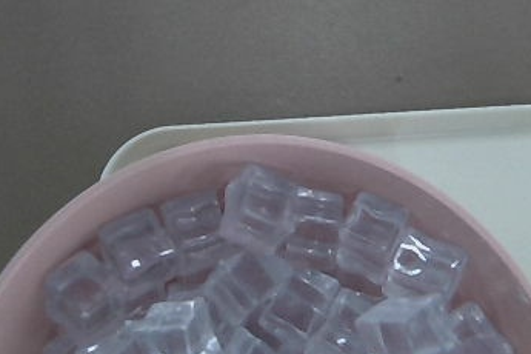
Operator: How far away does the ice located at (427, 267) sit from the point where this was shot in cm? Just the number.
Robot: 25.1
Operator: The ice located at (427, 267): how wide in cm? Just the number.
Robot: 2.4
